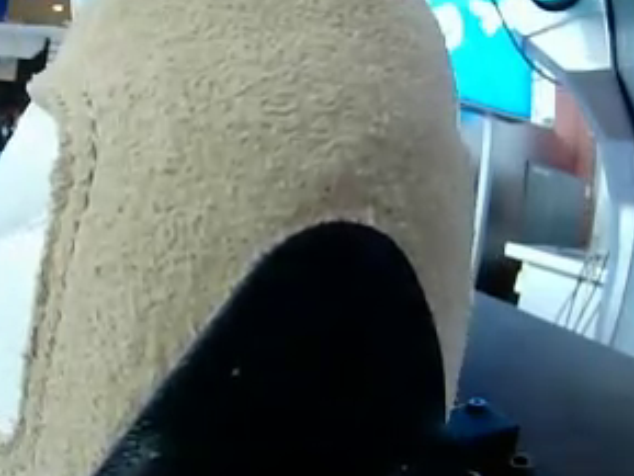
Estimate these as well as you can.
Relative to the camera, pixel (573, 266) sits at a depth of 1.00 m.
Pixel (16, 3) has a depth from the camera of 4.28 m.
The range from the camera to pixel (463, 60) is 1.70 m.
Of pixel (523, 174) and pixel (542, 404), the one farther from the camera is pixel (523, 174).
A straight line from pixel (525, 297) to pixel (542, 404) would be 1.05 m long.
